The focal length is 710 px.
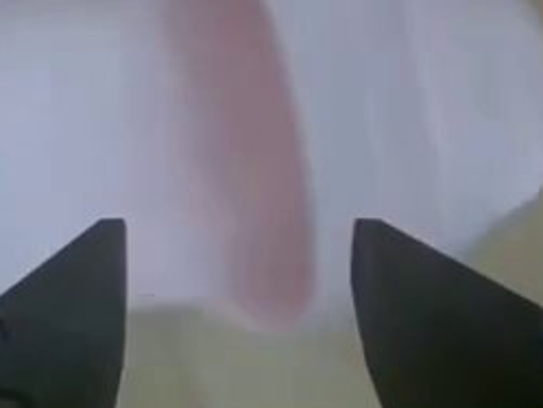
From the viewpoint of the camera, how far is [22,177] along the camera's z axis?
0.186 m

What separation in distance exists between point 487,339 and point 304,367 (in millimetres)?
165

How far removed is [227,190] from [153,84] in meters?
0.040

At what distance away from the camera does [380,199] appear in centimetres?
23.3

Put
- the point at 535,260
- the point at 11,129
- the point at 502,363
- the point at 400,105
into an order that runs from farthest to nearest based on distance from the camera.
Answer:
the point at 535,260
the point at 400,105
the point at 11,129
the point at 502,363

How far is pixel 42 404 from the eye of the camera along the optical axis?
0.206ft

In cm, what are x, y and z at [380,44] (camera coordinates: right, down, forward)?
(3.3, -5.0, 22.1)

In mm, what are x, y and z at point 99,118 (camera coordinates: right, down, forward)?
(-48, -24, 192)

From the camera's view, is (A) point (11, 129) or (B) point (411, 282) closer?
(B) point (411, 282)

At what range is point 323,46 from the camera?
0.710 feet

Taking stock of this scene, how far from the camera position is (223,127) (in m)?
0.209

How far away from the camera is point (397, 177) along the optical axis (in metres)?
0.233

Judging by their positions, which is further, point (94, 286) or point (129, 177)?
point (129, 177)

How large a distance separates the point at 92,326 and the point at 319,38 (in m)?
0.156

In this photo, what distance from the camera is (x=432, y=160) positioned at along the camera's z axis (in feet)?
0.771

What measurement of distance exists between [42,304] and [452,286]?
4.6cm

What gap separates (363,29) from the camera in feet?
0.717

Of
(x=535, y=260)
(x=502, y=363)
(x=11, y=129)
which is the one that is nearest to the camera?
(x=502, y=363)

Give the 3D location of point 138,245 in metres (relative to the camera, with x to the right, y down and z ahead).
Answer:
(-0.039, 0.012, 0.204)

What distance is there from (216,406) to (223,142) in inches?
3.22

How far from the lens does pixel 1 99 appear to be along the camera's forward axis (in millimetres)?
179

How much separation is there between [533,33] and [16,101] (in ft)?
0.584

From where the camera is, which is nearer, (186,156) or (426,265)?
(426,265)
